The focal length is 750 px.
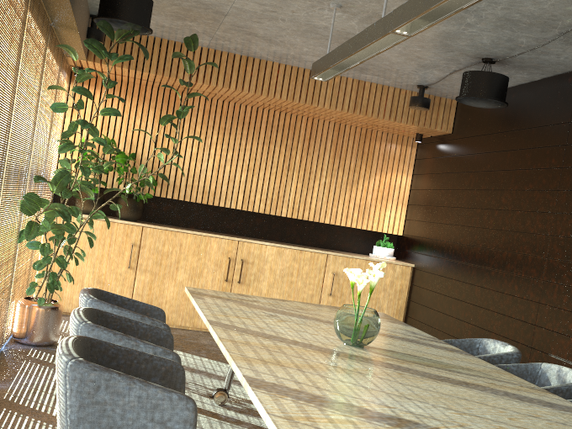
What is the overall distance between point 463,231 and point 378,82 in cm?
217

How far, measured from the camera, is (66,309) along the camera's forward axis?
9.29 meters

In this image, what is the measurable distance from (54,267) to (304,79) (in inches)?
152

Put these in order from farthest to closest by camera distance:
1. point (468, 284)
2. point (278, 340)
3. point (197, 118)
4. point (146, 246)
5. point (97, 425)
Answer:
1. point (197, 118)
2. point (146, 246)
3. point (468, 284)
4. point (278, 340)
5. point (97, 425)

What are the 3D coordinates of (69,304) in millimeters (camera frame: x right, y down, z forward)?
(-2695, 1128, 9302)

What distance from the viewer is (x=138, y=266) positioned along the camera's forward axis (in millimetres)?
9467

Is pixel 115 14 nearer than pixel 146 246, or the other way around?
pixel 115 14

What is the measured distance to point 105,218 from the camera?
7523 mm

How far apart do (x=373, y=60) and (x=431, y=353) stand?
4296mm

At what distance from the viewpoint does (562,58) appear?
6882mm

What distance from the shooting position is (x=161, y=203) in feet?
33.8

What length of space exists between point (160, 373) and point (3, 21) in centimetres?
246

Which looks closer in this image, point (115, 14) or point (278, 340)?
point (278, 340)

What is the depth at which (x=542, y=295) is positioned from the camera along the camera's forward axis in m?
7.11

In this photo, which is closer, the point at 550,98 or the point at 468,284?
the point at 550,98

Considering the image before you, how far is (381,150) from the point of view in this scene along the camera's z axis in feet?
35.2

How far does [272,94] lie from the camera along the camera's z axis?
9.22 m

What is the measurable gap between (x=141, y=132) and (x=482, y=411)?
7502 millimetres

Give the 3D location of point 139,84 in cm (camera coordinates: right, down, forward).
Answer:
(-194, -172, 997)

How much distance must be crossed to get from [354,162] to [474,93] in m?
3.60

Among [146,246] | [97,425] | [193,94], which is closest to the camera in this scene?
[97,425]

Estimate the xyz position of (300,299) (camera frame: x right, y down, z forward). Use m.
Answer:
(0.20, 1.14, 9.93)

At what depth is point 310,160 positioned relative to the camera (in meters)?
10.5
